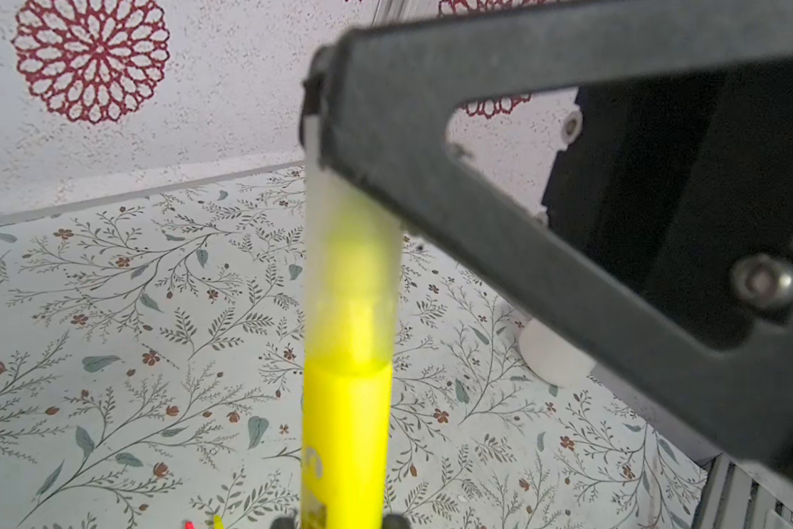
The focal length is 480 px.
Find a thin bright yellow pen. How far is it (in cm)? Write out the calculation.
Pixel: (346, 439)
Edges: (302, 436), (389, 438)
Apparent span = sqrt((389 - 302)**2 + (438 - 436)**2) = 87 px
Real span ~ 1.5 cm
Distance = focal length * real span / apparent span = 480 * 1.5 / 87 = 8.3 cm
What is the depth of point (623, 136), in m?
0.089
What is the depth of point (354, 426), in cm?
7.7
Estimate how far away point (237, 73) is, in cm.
68.8
